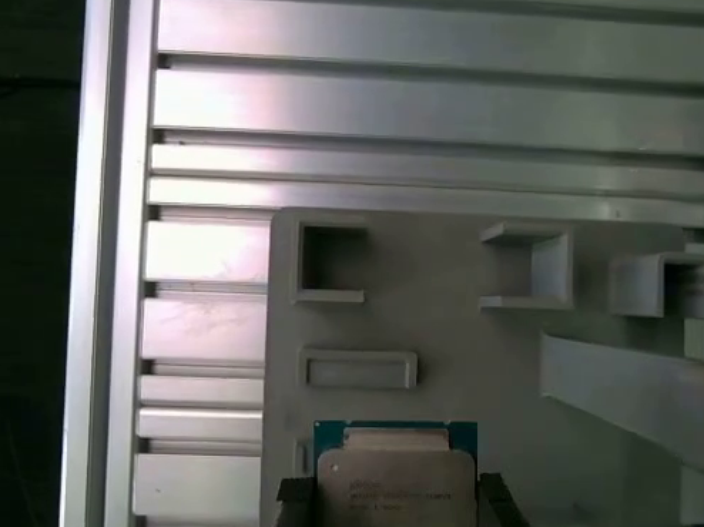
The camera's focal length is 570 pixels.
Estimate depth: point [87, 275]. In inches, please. Roughly 11.4 in.
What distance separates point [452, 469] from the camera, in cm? Depth: 14.8 cm.
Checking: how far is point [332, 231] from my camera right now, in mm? Roughly 268 mm.
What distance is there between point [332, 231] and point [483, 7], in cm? The distance is about 15.1 cm.
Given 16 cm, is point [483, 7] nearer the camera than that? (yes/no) No.
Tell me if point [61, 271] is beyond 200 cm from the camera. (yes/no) No.
